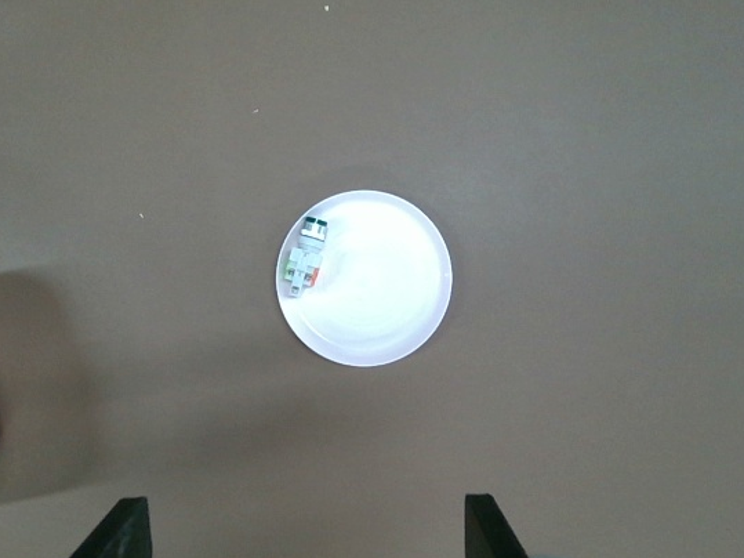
Checking alignment with the plate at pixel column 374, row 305: does the arm go left or right?
right
Which way, up or down in its own camera frame, should the end effector shift to point directly at the plate?
up
In the direction the gripper is pointing, how far off is the plate? I need it in millimeters. Digits only.
418
